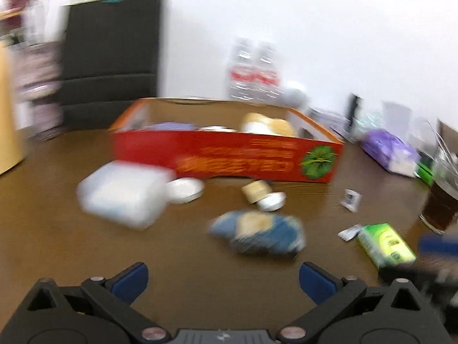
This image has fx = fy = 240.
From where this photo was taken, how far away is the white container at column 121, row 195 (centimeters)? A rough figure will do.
22
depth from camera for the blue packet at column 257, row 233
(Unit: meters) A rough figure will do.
0.23
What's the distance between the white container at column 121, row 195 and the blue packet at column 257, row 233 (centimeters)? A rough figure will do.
14
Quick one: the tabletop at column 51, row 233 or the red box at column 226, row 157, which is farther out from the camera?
red box
